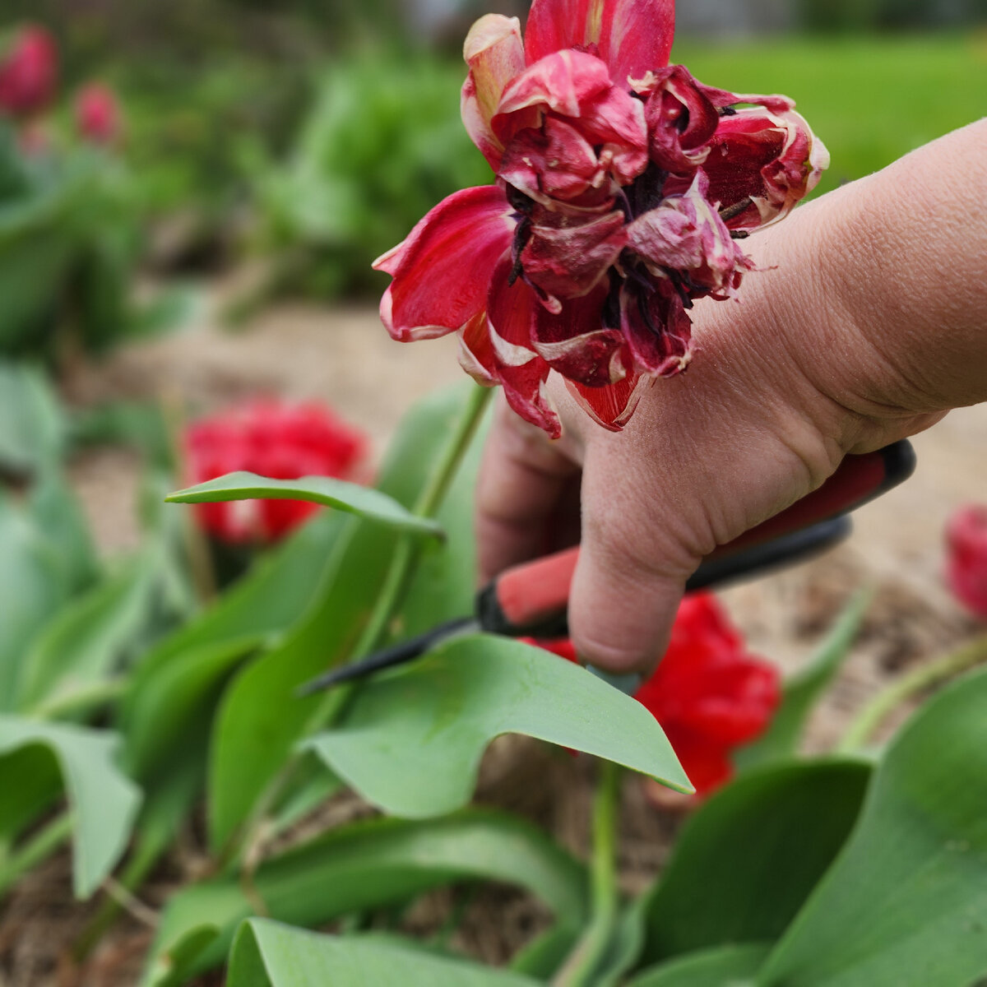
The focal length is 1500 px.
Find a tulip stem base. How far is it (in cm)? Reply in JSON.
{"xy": [373, 623], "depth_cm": 45.2}
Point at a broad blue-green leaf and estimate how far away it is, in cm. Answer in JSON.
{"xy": [322, 630], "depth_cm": 47.8}
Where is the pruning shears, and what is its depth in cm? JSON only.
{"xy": [727, 563], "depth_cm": 41.4}
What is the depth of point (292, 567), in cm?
56.6
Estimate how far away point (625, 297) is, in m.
0.317
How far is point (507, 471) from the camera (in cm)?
41.2
